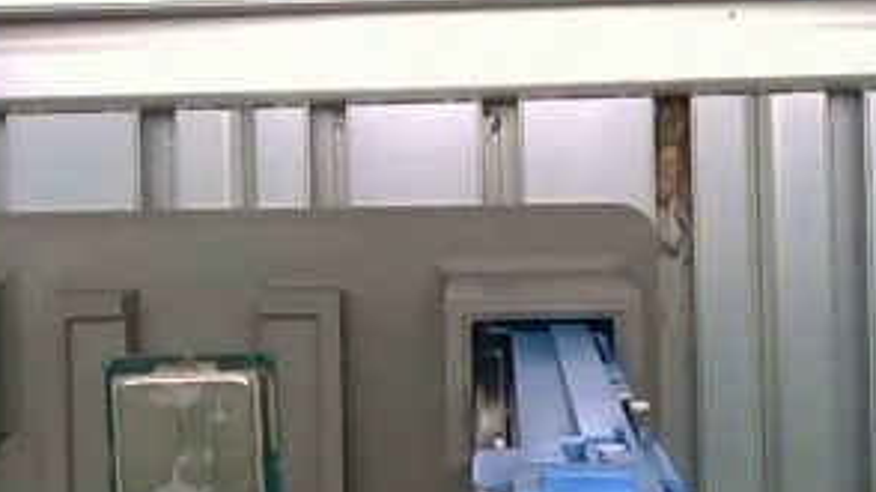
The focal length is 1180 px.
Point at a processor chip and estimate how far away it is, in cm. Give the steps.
Position in the image: (195, 418)
Endpoints: (114, 444), (271, 436)
Span in pixels = sqrt((271 - 114)^2 + (444 - 436)^2) = 157 px
True span ≈ 3.4 cm
Distance from the camera = focal length * true span / span in pixels = 1180 * 3.4 / 157 = 25.6 cm
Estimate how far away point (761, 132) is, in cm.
27.5
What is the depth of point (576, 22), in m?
0.275
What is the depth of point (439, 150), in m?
0.274
